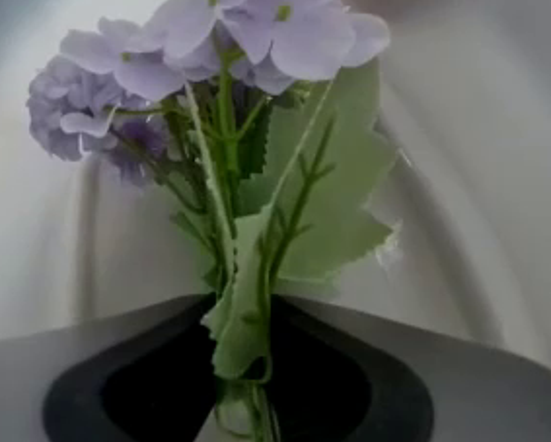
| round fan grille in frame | no |
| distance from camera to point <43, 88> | 8.9 centimeters |
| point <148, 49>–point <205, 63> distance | 2.2 centimeters |
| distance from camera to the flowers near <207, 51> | 8.2 centimeters |
